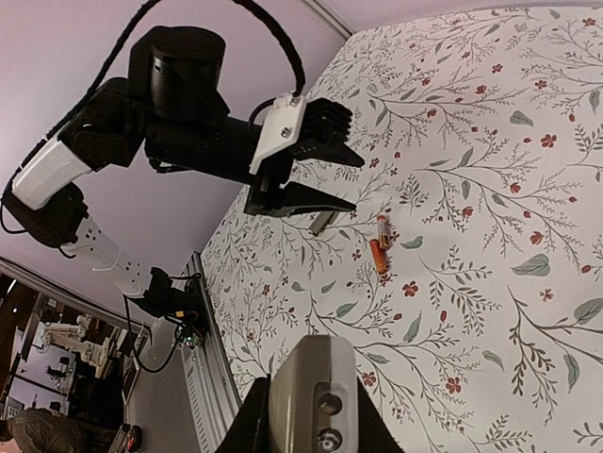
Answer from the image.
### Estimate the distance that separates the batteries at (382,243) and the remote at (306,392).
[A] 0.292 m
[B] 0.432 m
A

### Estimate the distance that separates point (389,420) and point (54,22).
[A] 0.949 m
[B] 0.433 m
A

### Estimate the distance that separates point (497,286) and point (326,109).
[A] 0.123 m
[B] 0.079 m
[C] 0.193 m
C

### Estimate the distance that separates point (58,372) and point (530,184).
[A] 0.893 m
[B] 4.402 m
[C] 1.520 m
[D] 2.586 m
B

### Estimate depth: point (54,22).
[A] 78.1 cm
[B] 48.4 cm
B

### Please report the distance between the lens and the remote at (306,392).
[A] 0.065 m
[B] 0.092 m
A

